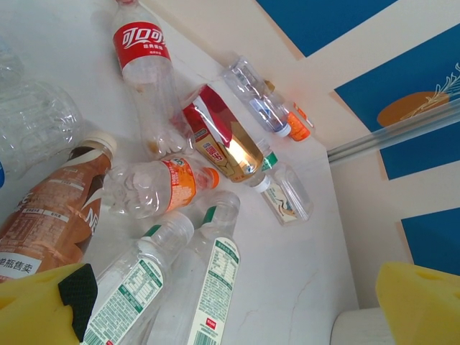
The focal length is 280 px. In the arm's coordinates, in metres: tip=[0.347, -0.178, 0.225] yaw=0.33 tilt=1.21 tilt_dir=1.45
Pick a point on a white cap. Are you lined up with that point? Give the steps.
White cap: pixel (99, 136)
Where the gripper would land if lowered vertically: (27, 316)
Offset right in the picture: about 0.001 m
Offset up in the picture: about 0.154 m
Picture right, in the arm's axes = (cos(yaw), sin(yaw)) = (cos(0.33), sin(0.33)) = (0.946, 0.324)
Picture up, in the arm's axes = (-sin(yaw), cos(yaw)) = (-0.324, 0.946)
Move = offset right * picture right + offset up * picture up = 0.001 * (0.946, 0.324) + 0.154 * (-0.324, 0.946) = (-0.049, 0.146) m
Target = tip + move = (0.347, -0.178) + (-0.049, 0.146) = (0.298, -0.032) m
Length of the move = sqrt((-0.049)^2 + 0.146^2) = 0.154 m
Lined up (within 0.02 m)? 0.154 >= 0.02, so no
